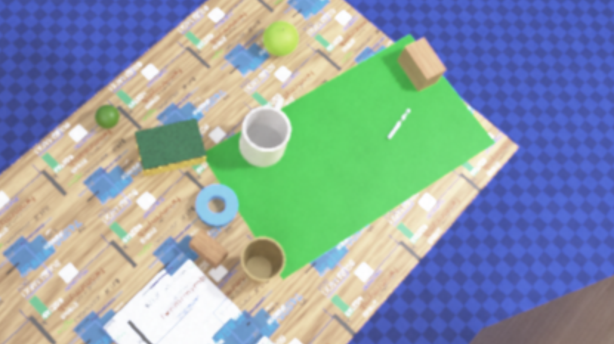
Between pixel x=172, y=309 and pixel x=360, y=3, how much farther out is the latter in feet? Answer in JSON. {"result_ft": 4.2}
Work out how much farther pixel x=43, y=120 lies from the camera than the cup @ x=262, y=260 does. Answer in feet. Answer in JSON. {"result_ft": 3.1}
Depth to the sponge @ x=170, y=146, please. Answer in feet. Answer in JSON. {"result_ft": 4.4}
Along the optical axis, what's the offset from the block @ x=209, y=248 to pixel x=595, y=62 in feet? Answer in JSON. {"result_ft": 4.3}
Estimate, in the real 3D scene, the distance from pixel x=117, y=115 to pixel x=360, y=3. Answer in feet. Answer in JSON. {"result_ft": 4.5}
